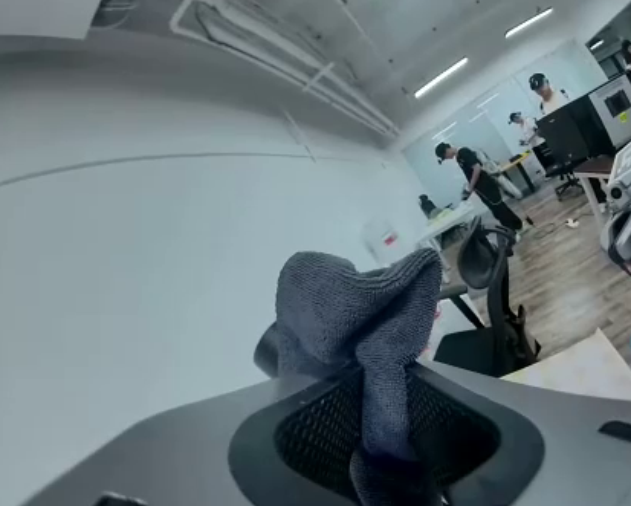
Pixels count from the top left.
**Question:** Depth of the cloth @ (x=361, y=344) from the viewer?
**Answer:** About 10 centimetres.

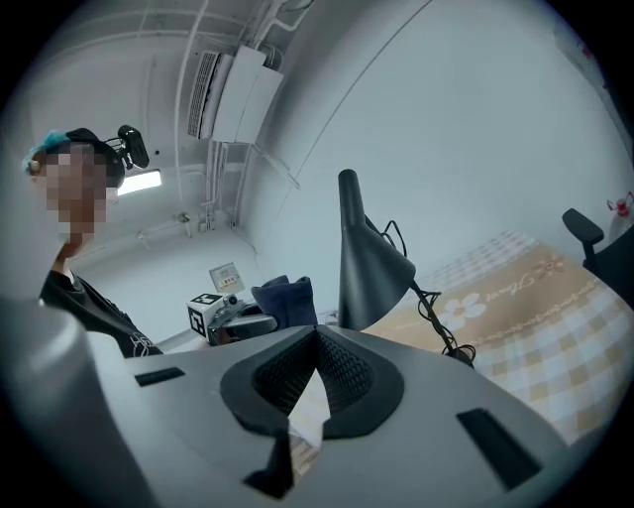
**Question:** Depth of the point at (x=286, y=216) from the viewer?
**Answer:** About 183 centimetres.

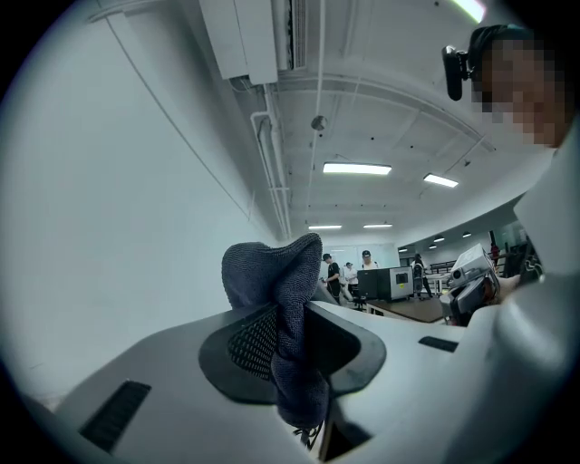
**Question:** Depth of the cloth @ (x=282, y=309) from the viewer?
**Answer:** About 9 centimetres.

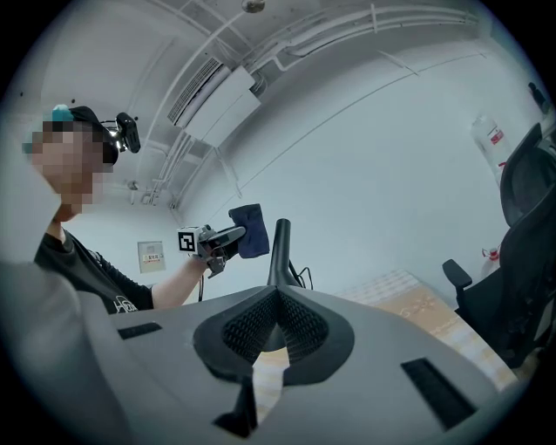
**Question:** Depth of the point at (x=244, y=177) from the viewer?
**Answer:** About 160 centimetres.

